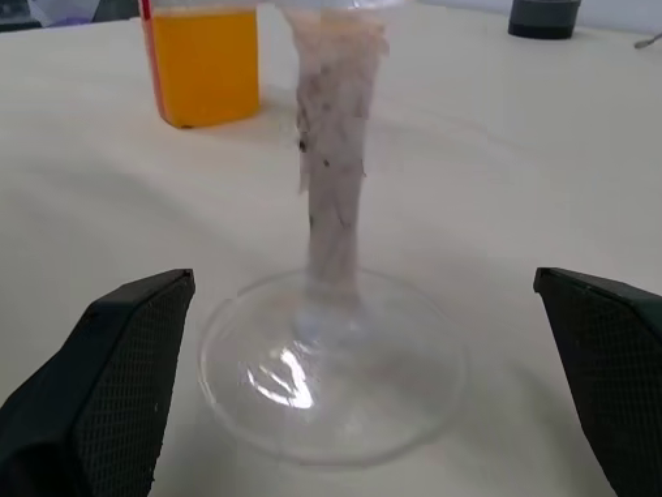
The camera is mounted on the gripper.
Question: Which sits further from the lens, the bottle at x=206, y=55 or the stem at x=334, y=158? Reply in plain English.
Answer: Comparing how far the stem at x=334, y=158 and the bottle at x=206, y=55 are from the camera, the farther is the bottle.

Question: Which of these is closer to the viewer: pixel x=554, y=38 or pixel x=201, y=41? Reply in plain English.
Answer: In this photo, of pixel x=554, y=38 and pixel x=201, y=41, the one closer to the camera is pixel x=201, y=41.

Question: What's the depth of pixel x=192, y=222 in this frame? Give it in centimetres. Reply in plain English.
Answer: As far as I can tell, pixel x=192, y=222 is 19.7 cm from the camera.

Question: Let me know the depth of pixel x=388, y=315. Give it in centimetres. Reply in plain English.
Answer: The camera depth at pixel x=388, y=315 is 14.5 cm.

